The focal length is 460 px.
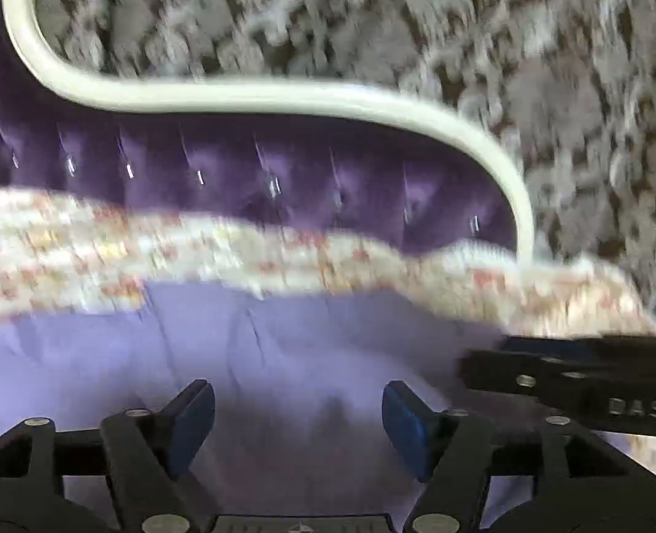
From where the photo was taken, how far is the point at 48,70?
19.80 inches

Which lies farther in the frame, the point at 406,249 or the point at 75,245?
the point at 406,249

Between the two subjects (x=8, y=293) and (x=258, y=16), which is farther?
(x=258, y=16)

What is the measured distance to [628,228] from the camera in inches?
24.34

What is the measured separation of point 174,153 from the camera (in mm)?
534

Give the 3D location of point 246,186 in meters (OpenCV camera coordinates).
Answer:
(-0.099, -0.097, 0.548)

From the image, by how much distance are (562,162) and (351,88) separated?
0.320 m

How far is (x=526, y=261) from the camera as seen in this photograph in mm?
637

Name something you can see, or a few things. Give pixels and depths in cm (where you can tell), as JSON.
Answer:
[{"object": "purple tufted sofa", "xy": [182, 153], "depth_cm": 53.4}, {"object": "lilac garment", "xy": [90, 368]}]

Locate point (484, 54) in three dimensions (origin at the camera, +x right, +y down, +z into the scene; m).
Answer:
(0.215, -0.289, 0.553)

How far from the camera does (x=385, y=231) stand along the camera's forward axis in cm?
58.3

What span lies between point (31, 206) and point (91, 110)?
0.151 m

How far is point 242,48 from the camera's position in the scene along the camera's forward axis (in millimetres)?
529

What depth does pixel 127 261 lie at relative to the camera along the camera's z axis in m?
0.408

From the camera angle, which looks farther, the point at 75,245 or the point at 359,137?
the point at 359,137

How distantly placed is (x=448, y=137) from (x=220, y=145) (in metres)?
0.290

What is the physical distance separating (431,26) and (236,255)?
376 millimetres

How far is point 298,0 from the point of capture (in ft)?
1.610
